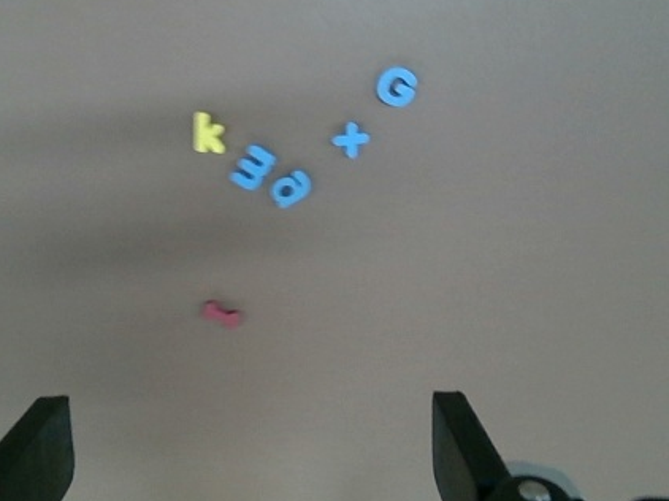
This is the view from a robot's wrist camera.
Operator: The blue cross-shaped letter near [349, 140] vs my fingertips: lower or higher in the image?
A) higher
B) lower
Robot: A) higher
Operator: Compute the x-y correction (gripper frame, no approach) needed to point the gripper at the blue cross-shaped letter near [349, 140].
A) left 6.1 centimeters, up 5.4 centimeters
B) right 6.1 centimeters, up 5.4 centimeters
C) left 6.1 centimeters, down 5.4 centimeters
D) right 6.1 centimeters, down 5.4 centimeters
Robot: B) right 6.1 centimeters, up 5.4 centimeters
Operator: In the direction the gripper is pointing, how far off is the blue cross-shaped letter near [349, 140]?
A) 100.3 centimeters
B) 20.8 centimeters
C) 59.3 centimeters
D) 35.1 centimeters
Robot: D) 35.1 centimeters
